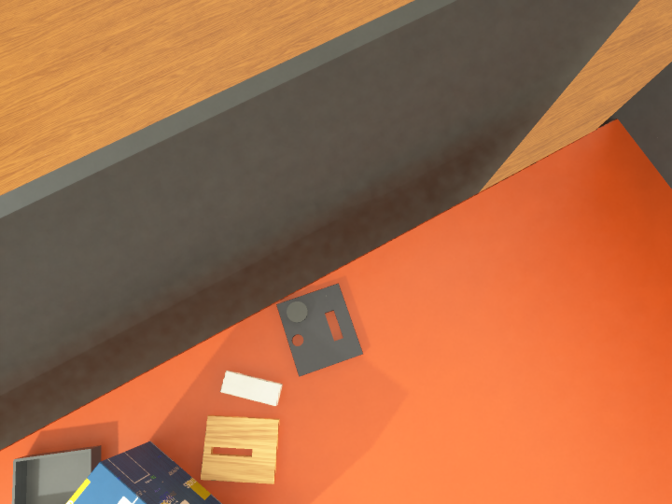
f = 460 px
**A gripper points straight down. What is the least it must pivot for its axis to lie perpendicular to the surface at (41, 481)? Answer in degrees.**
0°

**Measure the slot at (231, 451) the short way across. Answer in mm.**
11 millimeters

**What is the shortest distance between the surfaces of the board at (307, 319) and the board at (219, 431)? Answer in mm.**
68 millimeters

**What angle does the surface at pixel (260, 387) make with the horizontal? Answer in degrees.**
0°

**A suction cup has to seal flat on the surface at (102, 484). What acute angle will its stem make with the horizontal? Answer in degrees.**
90°

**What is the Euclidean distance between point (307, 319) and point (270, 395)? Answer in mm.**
126 millimeters

